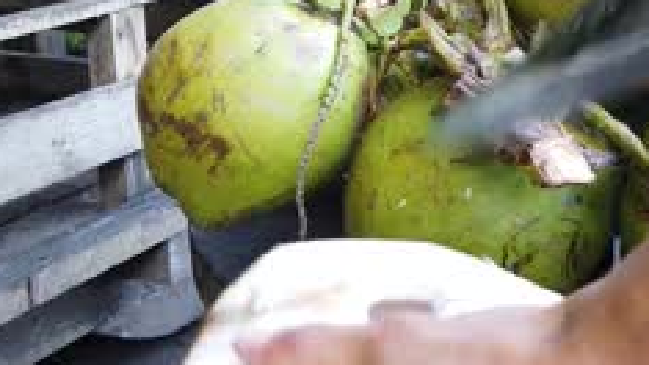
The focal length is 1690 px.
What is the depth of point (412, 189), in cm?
119.0
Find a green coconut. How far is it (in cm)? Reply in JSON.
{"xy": [479, 197], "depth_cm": 117.7}
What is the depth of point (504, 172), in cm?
117.9
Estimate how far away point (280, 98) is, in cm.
122.6
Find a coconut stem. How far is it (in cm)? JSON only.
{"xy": [324, 111], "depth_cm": 124.1}
